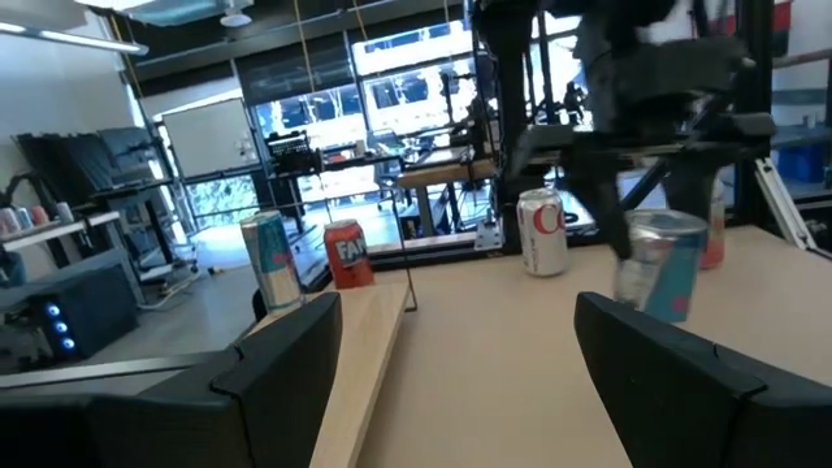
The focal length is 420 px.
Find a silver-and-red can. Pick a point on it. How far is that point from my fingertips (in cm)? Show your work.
Where the fingertips would meet: pixel (459, 311), depth ≈ 11.0 cm
Silver-and-red can: pixel (541, 220), depth ≈ 59.5 cm
Ahead = object depth - fingertip depth = 59.5 - 11.0 = 48.5 cm
Right of the fingertips ≈ 16.1 cm
Down from the fingertips ≈ -4.4 cm
Total distance = √(ahead² + right² + down²) = √(48.5² + 16.1² + (-4.4)²) = 51.3 cm
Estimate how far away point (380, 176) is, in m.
3.31
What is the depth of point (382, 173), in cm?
329.7
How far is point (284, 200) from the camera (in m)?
3.40
